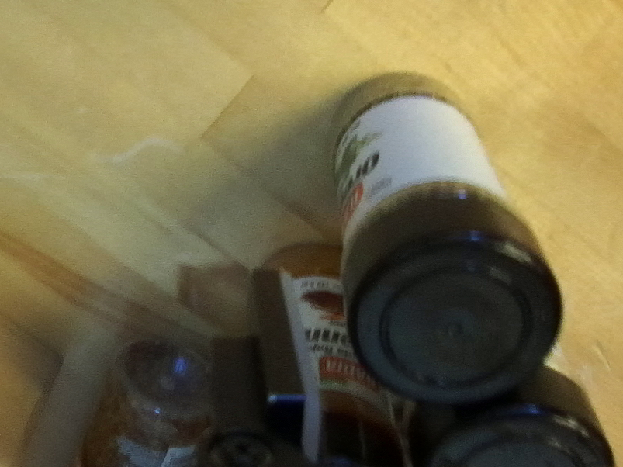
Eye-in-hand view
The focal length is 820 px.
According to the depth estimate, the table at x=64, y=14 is 0.25 m from the camera.
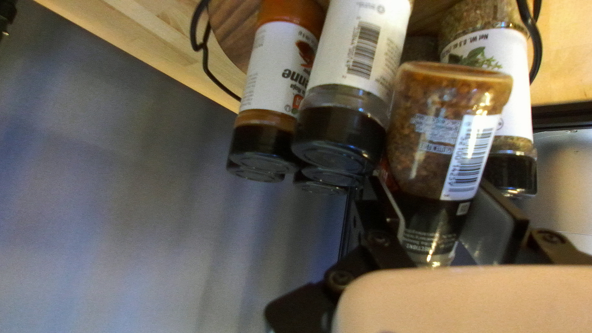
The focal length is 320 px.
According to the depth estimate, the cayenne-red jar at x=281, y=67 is 0.19 m from the camera.
